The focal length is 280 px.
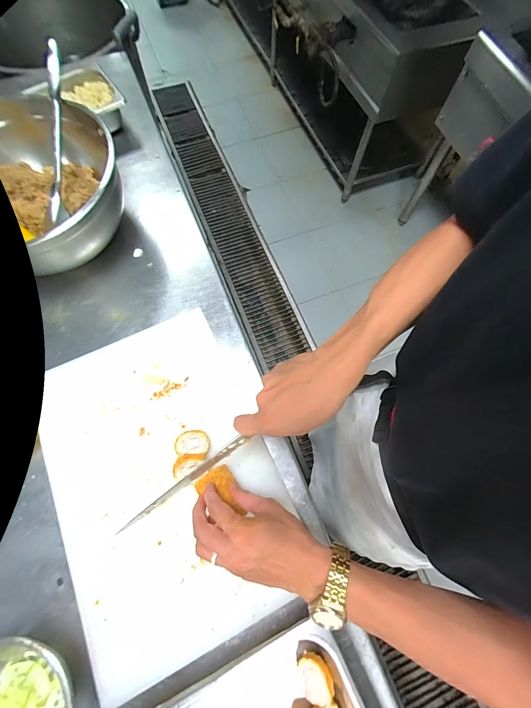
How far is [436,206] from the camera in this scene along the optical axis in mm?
1743

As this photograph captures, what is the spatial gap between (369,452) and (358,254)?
5.122 ft

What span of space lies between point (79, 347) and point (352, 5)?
1.83 metres

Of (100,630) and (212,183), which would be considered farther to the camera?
(212,183)

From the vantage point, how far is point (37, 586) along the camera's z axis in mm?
395

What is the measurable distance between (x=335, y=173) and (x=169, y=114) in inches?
55.11

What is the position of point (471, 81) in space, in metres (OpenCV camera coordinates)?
(0.732, -0.966, 1.005)

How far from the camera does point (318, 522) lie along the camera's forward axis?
1.383 feet

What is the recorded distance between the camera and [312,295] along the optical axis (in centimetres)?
155.8

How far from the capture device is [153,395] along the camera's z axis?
0.46m

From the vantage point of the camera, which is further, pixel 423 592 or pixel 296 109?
pixel 296 109

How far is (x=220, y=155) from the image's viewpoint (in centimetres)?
205.1

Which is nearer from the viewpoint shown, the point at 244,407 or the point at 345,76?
the point at 244,407

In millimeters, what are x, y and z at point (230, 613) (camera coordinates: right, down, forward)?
(-46, 343, 374)

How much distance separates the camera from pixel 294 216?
1.70 meters

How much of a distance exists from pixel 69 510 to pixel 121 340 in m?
0.27

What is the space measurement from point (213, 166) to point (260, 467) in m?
2.19

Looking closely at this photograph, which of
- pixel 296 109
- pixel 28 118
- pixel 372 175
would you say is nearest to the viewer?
pixel 28 118

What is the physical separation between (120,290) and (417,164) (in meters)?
2.08

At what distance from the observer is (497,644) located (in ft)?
0.78

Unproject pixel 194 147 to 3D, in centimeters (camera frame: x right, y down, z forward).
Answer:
(-51.9, -150.8, 206.9)

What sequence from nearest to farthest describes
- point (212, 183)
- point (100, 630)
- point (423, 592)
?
point (423, 592) < point (100, 630) < point (212, 183)

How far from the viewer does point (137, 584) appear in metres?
0.39
